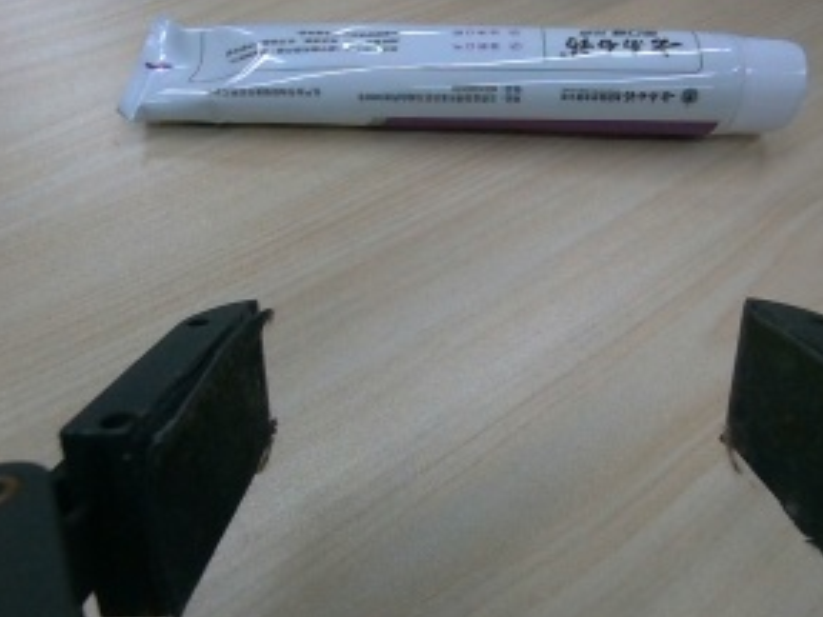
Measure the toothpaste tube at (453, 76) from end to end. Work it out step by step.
Physical size ≈ 20.1 cm
Endpoints: (136, 68), (807, 86)
Size in the image = √((807 - 136)² + (86 - 68)²) = 671 px
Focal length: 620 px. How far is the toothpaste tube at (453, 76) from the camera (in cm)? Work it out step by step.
Depth = focal length × physical size / size in the image = 620 × 20.1 / 671 = 18.6 cm
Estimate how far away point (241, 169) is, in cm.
17.5
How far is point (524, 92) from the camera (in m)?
0.177
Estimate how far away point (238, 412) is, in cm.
8.6
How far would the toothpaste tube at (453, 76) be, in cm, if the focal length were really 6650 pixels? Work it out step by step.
Depth = focal length × physical size / size in the image = 6650 × 20.1 / 671 = 199.2 cm
